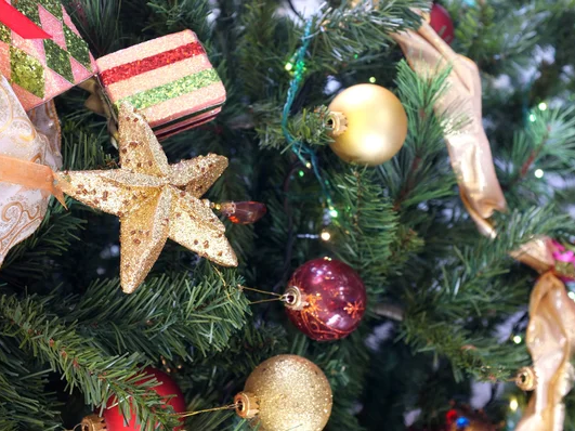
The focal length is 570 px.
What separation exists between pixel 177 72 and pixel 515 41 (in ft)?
1.62

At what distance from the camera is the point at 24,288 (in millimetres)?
457

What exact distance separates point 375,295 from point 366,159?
0.50 ft

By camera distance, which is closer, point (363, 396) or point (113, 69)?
point (113, 69)

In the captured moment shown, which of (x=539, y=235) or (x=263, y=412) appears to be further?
(x=539, y=235)

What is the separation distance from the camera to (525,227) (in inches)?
22.0

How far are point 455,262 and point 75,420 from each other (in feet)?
1.35

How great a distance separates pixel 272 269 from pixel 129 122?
0.27m

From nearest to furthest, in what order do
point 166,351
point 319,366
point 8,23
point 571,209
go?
point 8,23
point 166,351
point 319,366
point 571,209

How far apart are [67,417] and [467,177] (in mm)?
434

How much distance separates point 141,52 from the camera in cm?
44

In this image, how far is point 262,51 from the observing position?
54cm

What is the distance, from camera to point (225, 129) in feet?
1.88

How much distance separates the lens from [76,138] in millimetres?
469

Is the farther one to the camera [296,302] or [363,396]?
[363,396]

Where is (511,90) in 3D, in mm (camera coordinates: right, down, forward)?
(336, -188, 850)

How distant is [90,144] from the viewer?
44cm

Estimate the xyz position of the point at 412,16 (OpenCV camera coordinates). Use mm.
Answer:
(114, -182, 519)

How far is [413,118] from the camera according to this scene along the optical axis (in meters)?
0.53

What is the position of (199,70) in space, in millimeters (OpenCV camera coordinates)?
(-68, -112, 441)

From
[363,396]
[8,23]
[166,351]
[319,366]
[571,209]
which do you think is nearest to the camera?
[8,23]

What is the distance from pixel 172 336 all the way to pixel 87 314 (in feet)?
0.23

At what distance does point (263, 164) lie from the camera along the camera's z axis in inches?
24.8
